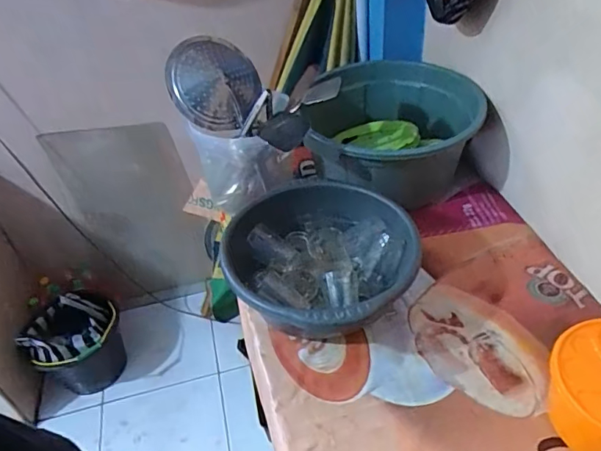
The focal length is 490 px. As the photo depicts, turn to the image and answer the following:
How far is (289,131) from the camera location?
1.002 m

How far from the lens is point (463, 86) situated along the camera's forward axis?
127.3cm

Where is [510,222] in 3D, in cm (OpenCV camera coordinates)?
(47.8, -0.6, 112.8)

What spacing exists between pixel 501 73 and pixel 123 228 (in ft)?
4.591

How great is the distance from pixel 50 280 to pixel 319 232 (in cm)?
135.3

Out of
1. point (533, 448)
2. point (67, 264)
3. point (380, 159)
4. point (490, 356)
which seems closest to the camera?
point (533, 448)

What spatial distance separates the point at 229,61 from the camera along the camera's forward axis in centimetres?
118.7

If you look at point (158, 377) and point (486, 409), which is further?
point (158, 377)

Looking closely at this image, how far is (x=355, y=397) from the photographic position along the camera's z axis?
2.709 ft

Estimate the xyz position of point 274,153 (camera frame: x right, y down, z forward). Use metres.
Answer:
(-0.062, -0.172, 1.178)

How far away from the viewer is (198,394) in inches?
68.88

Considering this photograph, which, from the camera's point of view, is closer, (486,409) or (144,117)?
(486,409)

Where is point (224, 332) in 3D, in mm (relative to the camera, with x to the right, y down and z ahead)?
(-280, 393, 1820)

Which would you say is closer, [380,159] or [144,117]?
[380,159]

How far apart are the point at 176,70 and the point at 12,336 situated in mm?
1067

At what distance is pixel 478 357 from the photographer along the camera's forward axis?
2.825 ft

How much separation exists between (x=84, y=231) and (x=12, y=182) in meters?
0.296

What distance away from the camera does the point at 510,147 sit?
118.5 centimetres

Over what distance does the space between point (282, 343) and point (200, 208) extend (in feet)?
2.058

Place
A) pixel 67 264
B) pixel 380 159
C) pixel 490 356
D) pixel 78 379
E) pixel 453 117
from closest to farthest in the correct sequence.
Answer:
pixel 490 356 → pixel 380 159 → pixel 453 117 → pixel 78 379 → pixel 67 264

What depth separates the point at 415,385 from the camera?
0.835m

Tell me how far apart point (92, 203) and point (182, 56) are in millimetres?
870

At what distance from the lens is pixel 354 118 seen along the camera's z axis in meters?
1.401
